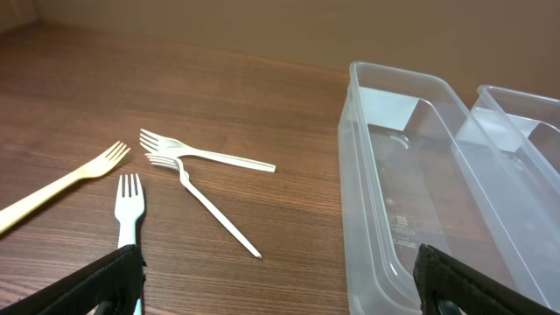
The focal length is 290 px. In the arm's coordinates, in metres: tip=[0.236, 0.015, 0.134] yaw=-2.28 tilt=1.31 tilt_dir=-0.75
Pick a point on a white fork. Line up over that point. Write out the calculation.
White fork: pixel (156, 143)
Going straight down, the gripper lands: below the image
Gap right in the image ~ -0.133 m
Gap up in the image ~ 0.222 m
Image right, in the arm's axes = (cos(yaw), sin(yaw)) = (cos(-2.28), sin(-2.28)) = (-0.651, -0.759)
Image up, in the arm's axes = (-sin(yaw), cos(yaw)) = (0.759, -0.651)
Move = gap right * image right + gap up * image up = -0.133 * (-0.651, -0.759) + 0.222 * (0.759, -0.651) = (0.255, -0.044) m
New position = tip + move = (0.236, 0.015) + (0.255, -0.044) = (0.491, -0.029) m
Distance to move = sqrt(0.255**2 + (-0.044)**2) = 0.259 m
Lined up already (within 0.02 m)? 0.259 >= 0.02, so no
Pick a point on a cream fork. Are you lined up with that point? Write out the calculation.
Cream fork: pixel (101, 164)
Going straight down, the gripper lands: below the image
Gap right in the image ~ -0.175 m
Gap up in the image ~ 0.174 m
Image right, in the arm's axes = (cos(yaw), sin(yaw)) = (cos(-2.28), sin(-2.28)) = (-0.651, -0.759)
Image up, in the arm's axes = (-sin(yaw), cos(yaw)) = (0.759, -0.651)
Move = gap right * image right + gap up * image up = -0.175 * (-0.651, -0.759) + 0.174 * (0.759, -0.651) = (0.246, 0.020) m
New position = tip + move = (0.236, 0.015) + (0.246, 0.020) = (0.482, 0.035) m
Distance to move = sqrt(0.246**2 + 0.020**2) = 0.247 m
Lined up (within 0.02 m)? 0.247 >= 0.02, so no
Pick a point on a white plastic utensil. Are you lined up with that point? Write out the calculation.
White plastic utensil: pixel (164, 161)
Going straight down, the gripper lands: below the image
Gap right in the image ~ -0.114 m
Gap up in the image ~ 0.192 m
Image right, in the arm's axes = (cos(yaw), sin(yaw)) = (cos(-2.28), sin(-2.28)) = (-0.651, -0.759)
Image up, in the arm's axes = (-sin(yaw), cos(yaw)) = (0.759, -0.651)
Move = gap right * image right + gap up * image up = -0.114 * (-0.651, -0.759) + 0.192 * (0.759, -0.651) = (0.220, -0.038) m
New position = tip + move = (0.236, 0.015) + (0.220, -0.038) = (0.456, -0.023) m
Distance to move = sqrt(0.220**2 + (-0.038)**2) = 0.223 m
Lined up (within 0.02 m)? 0.223 >= 0.02, so no
